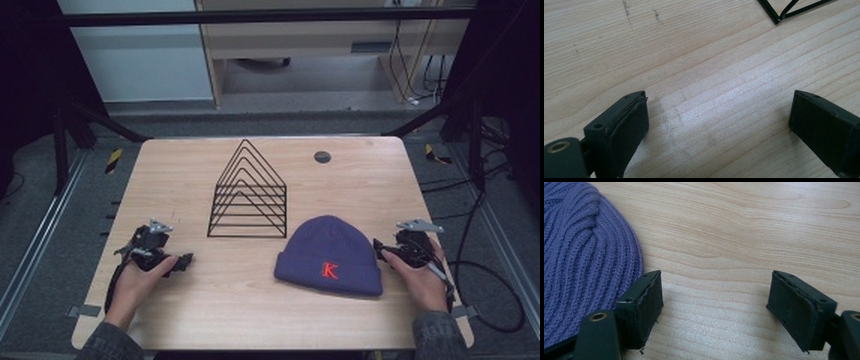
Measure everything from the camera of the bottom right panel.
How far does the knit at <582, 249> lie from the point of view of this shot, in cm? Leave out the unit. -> 10.8
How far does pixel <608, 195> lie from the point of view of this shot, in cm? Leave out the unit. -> 16.0
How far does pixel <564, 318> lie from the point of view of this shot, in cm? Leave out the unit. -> 8.3
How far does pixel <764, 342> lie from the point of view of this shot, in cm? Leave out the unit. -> 9.2
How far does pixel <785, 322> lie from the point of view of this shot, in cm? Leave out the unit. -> 7.6
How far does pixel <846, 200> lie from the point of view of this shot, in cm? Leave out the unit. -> 15.1
